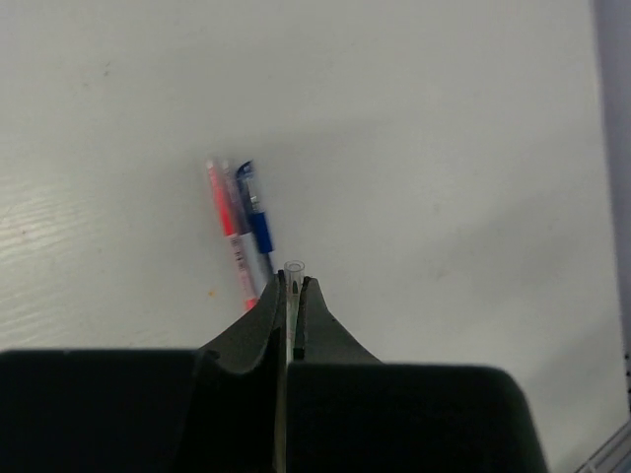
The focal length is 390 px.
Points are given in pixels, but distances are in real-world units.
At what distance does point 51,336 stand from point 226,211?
12.9 cm

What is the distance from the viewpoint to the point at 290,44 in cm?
28.3

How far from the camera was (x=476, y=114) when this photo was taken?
1.230ft

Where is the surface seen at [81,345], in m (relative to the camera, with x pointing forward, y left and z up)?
(0.235, 0.143, -0.065)

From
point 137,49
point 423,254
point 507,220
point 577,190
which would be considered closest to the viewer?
point 137,49

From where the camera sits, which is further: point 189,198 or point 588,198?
point 588,198

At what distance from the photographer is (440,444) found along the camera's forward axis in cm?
3.0

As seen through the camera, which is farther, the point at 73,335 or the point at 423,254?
the point at 423,254

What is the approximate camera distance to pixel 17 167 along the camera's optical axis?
214 millimetres

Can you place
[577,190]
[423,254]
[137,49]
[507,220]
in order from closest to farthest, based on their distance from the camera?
[137,49], [423,254], [507,220], [577,190]

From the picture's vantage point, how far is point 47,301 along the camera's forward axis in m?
0.226

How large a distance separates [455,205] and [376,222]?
9.5cm

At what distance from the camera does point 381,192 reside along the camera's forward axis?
0.329 m

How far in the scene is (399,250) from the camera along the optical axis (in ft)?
1.123

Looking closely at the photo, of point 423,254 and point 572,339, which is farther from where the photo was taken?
point 572,339

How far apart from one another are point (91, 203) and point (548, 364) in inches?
19.94

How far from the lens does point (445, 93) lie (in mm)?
354

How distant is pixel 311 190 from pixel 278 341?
0.222m

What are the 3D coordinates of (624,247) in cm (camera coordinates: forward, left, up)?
(55.1, -44.9, -1.3)

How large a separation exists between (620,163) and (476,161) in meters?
0.303

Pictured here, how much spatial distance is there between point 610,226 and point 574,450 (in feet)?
0.982

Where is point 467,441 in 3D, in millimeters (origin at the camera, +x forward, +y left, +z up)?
(30, -12, -16)

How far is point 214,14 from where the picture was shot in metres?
0.257
